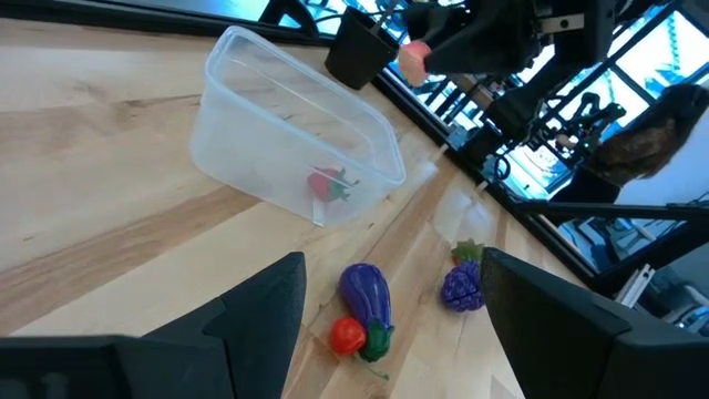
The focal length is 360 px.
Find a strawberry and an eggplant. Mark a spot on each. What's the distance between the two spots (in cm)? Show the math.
Strawberry: pixel (326, 181), depth: about 28.3 cm
Eggplant: pixel (362, 282), depth: about 28.0 cm
Difference across the image: about 8.4 cm
Depth difference = 28.3 - 28.0 = 0.3 cm
Straight-line distance = sqrt(difference across the image^2 + depth difference^2) = sqrt(8.4^2 + 0.3^2) = 8.4 cm
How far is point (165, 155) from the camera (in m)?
0.275
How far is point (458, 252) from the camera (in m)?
0.446
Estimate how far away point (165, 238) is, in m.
0.230
